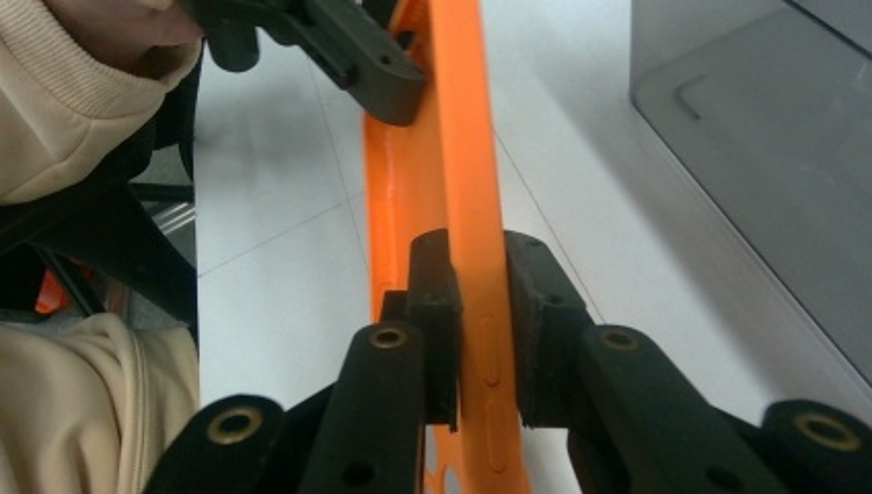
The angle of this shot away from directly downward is 32°.
